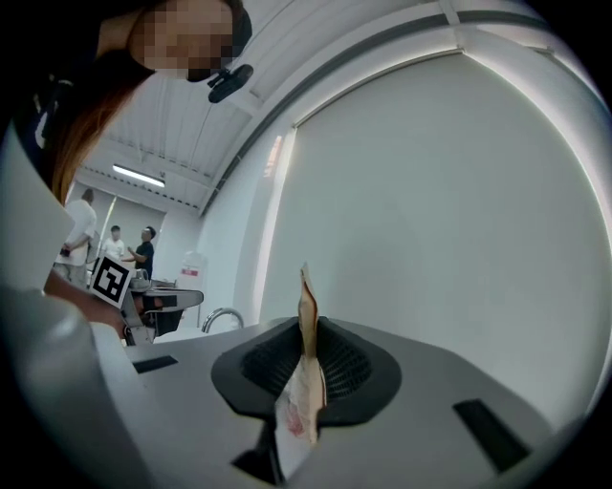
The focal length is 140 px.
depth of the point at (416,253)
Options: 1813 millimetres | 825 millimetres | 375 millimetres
375 millimetres

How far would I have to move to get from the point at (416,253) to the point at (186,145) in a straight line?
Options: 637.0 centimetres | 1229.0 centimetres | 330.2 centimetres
330.2 centimetres

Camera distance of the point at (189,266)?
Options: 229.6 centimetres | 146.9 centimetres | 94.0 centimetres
146.9 centimetres

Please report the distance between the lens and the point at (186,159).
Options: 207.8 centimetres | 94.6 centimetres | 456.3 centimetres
207.8 centimetres

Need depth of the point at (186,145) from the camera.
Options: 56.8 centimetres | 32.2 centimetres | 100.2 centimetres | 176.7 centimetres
176.7 centimetres

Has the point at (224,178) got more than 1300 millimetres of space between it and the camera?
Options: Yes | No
Yes

